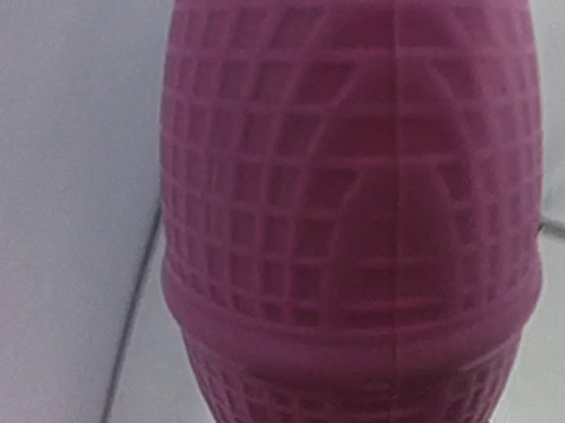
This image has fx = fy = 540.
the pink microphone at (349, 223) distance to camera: 4.8 cm
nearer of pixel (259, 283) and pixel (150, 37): pixel (259, 283)
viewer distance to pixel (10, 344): 21.5 cm
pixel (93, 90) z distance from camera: 22.6 cm
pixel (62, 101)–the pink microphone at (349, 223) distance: 19.3 cm
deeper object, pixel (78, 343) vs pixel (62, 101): pixel (78, 343)
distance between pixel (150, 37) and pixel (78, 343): 16.4 cm
